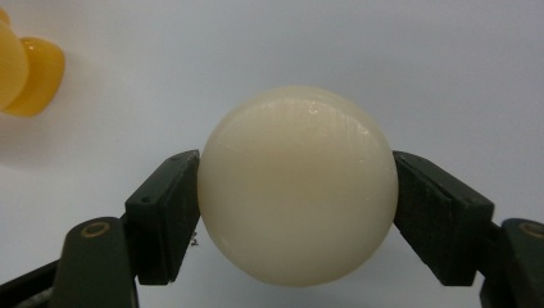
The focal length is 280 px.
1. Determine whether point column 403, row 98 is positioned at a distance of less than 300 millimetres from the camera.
yes
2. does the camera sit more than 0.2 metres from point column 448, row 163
no
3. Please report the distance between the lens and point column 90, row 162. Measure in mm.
around 171 millimetres
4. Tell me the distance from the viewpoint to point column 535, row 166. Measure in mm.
around 138 millimetres
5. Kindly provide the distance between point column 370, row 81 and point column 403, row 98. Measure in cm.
around 1.9 centimetres
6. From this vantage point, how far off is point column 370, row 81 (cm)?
around 14.9 centimetres
